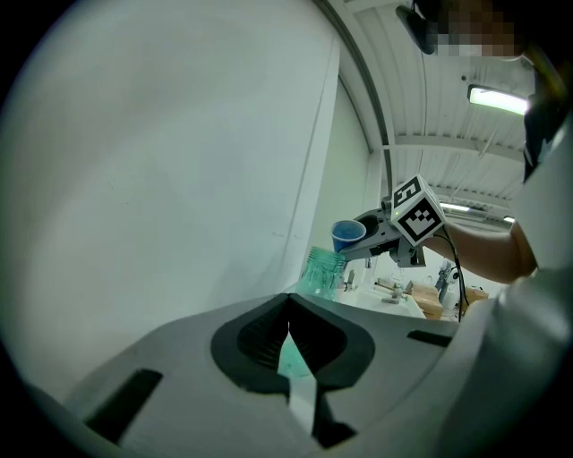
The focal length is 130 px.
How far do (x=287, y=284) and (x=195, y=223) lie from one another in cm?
28.5

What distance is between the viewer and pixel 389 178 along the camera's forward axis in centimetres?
255.5

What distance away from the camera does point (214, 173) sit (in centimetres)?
18.5

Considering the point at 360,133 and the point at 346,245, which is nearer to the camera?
the point at 346,245

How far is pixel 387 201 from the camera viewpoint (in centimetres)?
20.8

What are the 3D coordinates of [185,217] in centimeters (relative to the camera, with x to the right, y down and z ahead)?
(-14.2, -1.4, 16.6)

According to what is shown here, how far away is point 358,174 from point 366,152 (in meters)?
0.66

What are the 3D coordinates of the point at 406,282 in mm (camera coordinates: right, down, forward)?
(3594, 1634, 3094)

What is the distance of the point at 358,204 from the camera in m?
1.44

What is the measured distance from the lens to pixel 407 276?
3.12 meters

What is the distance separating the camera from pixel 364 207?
1752mm

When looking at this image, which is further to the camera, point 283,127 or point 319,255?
point 283,127

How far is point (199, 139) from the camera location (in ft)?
0.51

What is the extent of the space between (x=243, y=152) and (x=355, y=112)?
5.729 ft

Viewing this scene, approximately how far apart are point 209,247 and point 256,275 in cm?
12.1

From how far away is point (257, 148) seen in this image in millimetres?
232

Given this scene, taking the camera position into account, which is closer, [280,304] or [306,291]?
[280,304]

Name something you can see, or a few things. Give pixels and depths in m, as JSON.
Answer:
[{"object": "cup", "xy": [348, 235], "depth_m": 0.263}, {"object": "jar", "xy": [321, 274], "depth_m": 0.204}]
